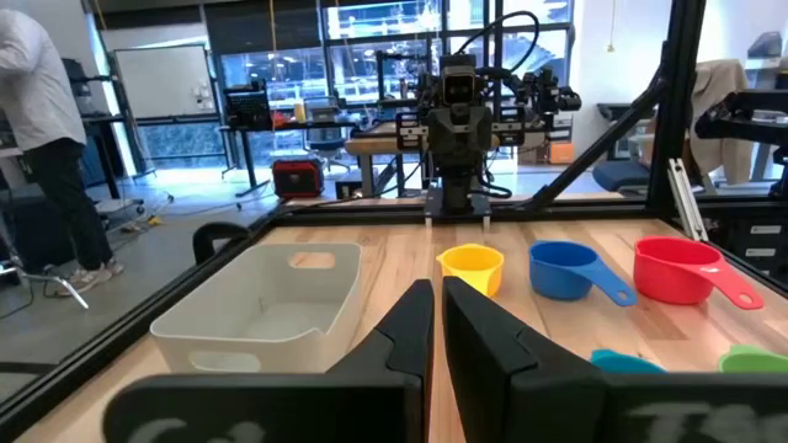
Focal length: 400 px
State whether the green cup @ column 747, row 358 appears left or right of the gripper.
Right.

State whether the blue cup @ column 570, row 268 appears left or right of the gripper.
Right.

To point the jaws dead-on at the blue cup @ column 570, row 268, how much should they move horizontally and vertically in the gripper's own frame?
To center the blue cup @ column 570, row 268 on the tool axis, the gripper moves 18.0 centimetres right and 14.0 centimetres down.

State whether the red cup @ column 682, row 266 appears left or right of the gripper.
Right.

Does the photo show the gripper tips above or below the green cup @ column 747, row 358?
The gripper tips appear above the green cup @ column 747, row 358 in the photo.

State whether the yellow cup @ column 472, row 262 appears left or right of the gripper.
Right.

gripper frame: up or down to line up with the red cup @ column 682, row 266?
In the end effector's frame, the vertical direction toward the red cup @ column 682, row 266 is down.

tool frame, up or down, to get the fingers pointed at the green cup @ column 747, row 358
In the end effector's frame, the vertical direction toward the green cup @ column 747, row 358 is down.

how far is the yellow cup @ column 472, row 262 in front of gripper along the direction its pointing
That'd be 37.5 centimetres.

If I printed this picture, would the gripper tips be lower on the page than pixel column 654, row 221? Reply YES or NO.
YES.

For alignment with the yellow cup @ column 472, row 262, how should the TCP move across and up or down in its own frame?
Move the gripper 8.5 centimetres right and 16.7 centimetres down.

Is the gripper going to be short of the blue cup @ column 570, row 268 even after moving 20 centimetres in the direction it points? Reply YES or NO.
YES

